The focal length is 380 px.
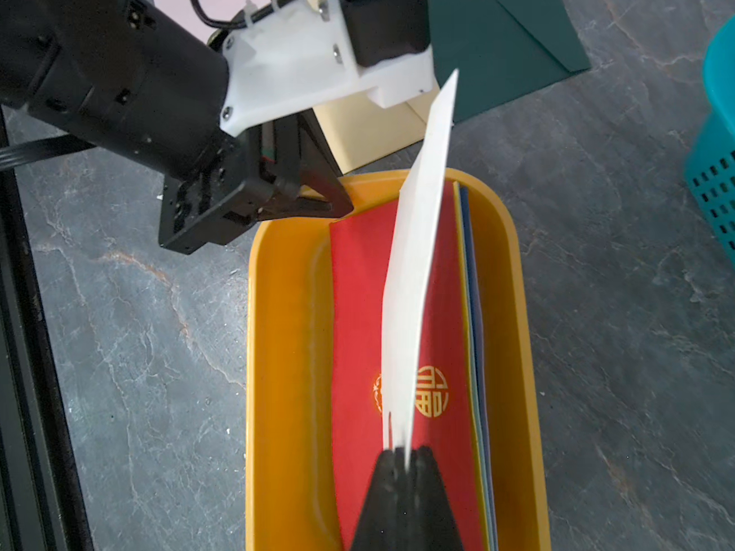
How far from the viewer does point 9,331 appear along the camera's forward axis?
373 mm

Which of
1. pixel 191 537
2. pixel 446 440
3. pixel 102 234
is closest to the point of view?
pixel 446 440

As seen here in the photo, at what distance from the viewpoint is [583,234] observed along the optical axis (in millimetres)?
256

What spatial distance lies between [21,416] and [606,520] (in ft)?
1.511

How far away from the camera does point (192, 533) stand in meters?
0.310

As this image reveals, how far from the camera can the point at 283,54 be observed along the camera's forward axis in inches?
6.03

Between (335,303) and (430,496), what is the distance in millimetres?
216

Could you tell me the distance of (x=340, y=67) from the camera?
150 millimetres

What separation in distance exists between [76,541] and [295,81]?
378 mm

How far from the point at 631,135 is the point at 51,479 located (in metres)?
0.518

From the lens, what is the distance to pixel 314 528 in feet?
0.865

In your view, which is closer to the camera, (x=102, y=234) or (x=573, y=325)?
(x=573, y=325)

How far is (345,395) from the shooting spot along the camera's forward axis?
266 mm

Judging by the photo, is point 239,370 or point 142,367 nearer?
point 239,370

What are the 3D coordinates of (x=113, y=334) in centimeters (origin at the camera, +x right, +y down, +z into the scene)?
(-21.2, 4.5, 34.7)

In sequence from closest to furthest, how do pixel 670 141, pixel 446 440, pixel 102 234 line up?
1. pixel 446 440
2. pixel 670 141
3. pixel 102 234

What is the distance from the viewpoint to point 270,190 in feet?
0.525

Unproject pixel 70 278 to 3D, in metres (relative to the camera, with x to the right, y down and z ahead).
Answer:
(-0.260, 0.001, 0.364)

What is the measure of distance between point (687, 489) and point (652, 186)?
0.186 meters

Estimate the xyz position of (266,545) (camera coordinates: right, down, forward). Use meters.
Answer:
(-0.055, 0.142, 0.230)

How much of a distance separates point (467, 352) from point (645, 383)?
0.148 meters

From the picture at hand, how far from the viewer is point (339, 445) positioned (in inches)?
10.54

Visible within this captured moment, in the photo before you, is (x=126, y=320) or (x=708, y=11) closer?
(x=708, y=11)
